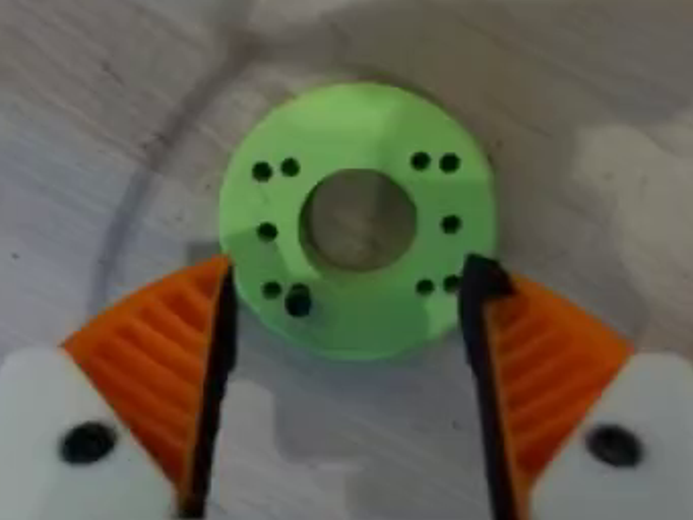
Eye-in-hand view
Depth estimate for pixel column 403, row 484, please. No need to be exact. 27 cm.
If I drew a straight line from pixel column 334, row 415 to pixel column 336, row 285, how long would it be? No need to be exact. 6 cm.
For pixel column 334, row 415 and pixel column 405, row 13, whose distance to the camera is larger? Pixel column 334, row 415.
